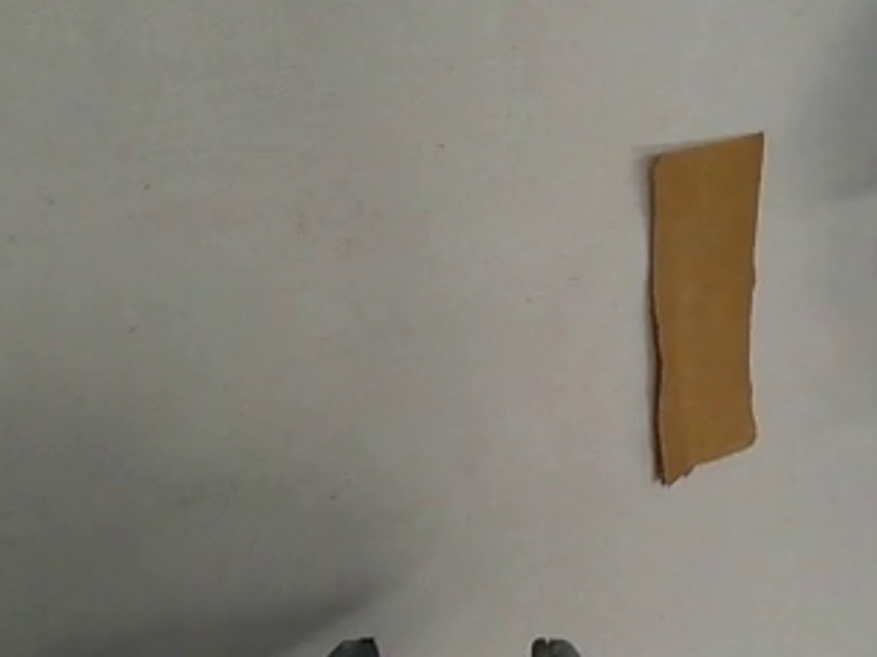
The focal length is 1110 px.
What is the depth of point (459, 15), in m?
0.14
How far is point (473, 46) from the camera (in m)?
0.14
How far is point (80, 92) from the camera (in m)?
0.12
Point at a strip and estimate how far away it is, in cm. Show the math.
Position in the image: (708, 307)
Edges: (707, 143), (707, 463)
Size in pixels = 463 - 143 = 320 px
True size ≈ 5.6 cm
Depth = focal length * true size / size in pixels = 1110 * 5.6 / 320 = 19.4 cm
